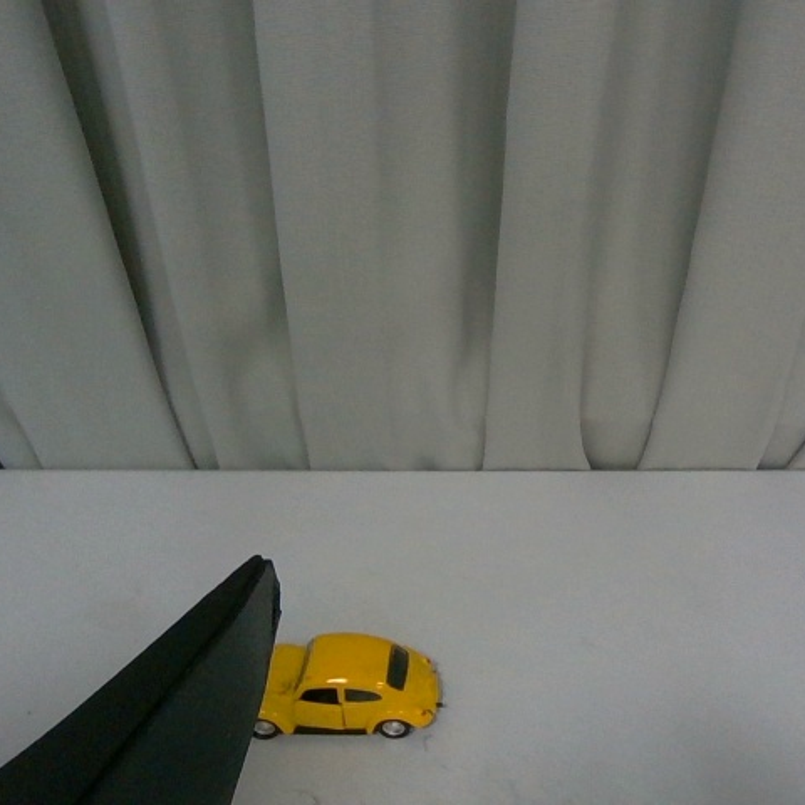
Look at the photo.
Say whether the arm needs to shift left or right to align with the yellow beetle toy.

left

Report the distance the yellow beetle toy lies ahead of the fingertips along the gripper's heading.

14.8cm

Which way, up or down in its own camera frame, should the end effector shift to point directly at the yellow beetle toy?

down

